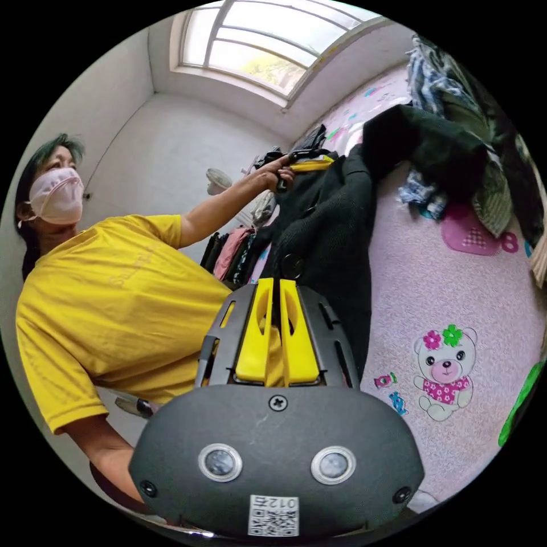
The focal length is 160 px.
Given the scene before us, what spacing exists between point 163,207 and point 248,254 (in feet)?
4.997

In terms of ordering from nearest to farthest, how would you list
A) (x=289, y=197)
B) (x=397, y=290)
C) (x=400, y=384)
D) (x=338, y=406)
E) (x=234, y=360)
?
(x=338, y=406) < (x=234, y=360) < (x=400, y=384) < (x=397, y=290) < (x=289, y=197)

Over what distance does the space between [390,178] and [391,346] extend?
442 millimetres

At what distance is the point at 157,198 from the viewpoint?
5.184ft

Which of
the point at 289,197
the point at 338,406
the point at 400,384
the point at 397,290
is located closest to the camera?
the point at 338,406

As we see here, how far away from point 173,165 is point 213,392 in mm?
2464

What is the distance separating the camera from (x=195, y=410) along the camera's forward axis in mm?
39

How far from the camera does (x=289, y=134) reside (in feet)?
6.124

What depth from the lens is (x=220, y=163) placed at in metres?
1.730

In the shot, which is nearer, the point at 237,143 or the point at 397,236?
the point at 397,236

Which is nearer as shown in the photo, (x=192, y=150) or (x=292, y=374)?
(x=292, y=374)

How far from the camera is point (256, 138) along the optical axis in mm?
1801

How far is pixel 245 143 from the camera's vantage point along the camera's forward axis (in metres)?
1.766

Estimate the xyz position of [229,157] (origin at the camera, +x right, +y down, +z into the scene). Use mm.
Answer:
(-614, -1636, 1747)

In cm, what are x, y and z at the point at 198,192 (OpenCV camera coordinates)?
(-98.5, -110.3, 174.5)

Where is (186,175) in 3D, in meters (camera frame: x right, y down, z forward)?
(-1.135, -1.327, 1.626)

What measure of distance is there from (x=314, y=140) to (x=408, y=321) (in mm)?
1349

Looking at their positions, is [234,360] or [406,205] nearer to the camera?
[234,360]

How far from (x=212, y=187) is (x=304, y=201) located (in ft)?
2.848

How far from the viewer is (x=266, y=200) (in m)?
1.337

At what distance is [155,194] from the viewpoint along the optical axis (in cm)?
155.5

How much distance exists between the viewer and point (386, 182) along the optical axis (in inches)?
13.56

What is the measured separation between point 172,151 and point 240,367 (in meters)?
2.553
